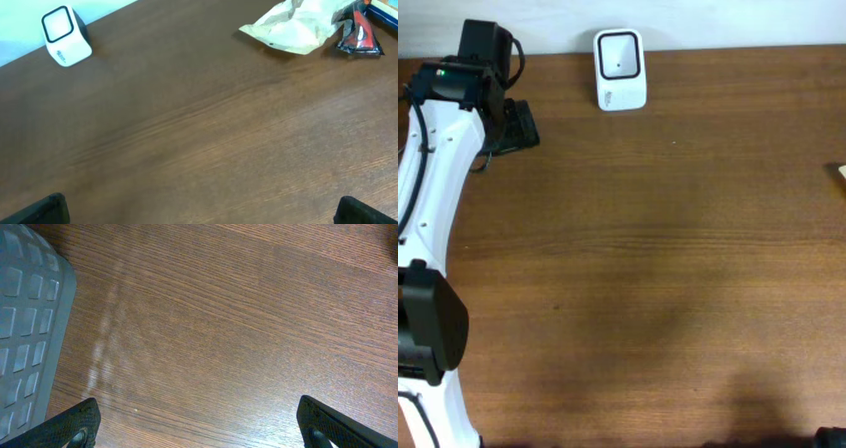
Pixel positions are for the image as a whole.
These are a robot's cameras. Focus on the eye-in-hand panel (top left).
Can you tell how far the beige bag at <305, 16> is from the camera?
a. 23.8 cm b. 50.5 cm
b.
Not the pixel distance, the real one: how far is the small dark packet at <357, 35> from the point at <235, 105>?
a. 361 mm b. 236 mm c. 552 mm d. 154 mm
b.
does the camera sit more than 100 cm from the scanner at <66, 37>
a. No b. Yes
a.
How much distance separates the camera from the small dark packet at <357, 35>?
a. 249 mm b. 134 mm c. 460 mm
c.
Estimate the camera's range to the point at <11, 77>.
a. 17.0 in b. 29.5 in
b.
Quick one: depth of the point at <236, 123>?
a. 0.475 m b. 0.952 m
a.
